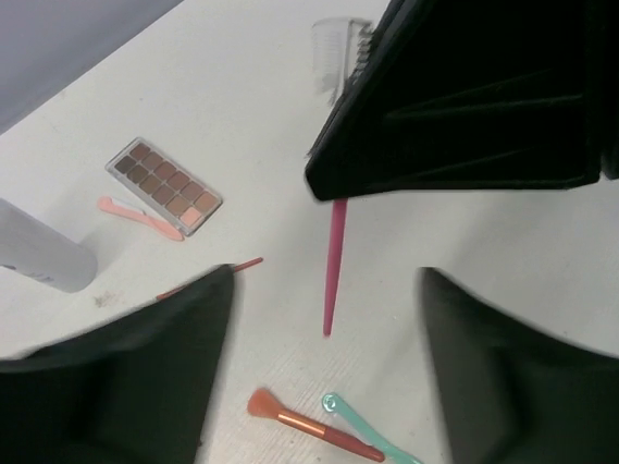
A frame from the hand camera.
side offset the orange brush at pixel x=264, y=405 = Left by 60 mm
gripper advance to level with the orange brush at pixel x=264, y=405 = 25 mm
